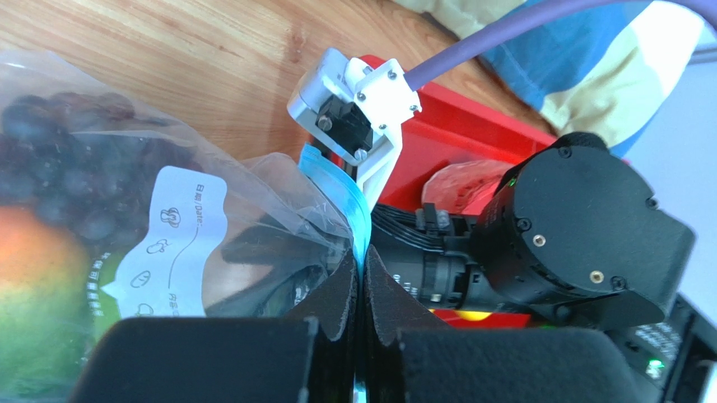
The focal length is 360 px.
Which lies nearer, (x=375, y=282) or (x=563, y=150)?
(x=375, y=282)

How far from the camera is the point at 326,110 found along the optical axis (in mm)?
146

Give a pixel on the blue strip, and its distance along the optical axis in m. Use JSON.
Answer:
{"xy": [341, 197], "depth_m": 0.143}

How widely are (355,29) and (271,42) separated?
94mm

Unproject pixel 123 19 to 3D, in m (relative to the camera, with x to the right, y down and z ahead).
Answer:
(-0.171, -0.132, 0.255)

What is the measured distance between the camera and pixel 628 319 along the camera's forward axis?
14.5 centimetres

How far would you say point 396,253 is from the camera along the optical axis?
18.8 centimetres

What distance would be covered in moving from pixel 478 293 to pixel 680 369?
0.105m

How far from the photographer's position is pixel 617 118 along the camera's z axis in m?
0.536

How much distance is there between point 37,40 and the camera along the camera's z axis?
0.231m

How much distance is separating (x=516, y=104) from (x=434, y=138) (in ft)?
0.571

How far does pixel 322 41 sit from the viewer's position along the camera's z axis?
349 mm

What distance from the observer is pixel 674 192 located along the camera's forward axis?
76.4 centimetres

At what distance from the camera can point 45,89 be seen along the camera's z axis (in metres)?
0.224

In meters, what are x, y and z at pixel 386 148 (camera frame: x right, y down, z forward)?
(0.010, -0.024, 0.152)

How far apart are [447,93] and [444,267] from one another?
213mm

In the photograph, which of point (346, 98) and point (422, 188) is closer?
point (346, 98)

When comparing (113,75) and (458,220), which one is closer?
(458,220)
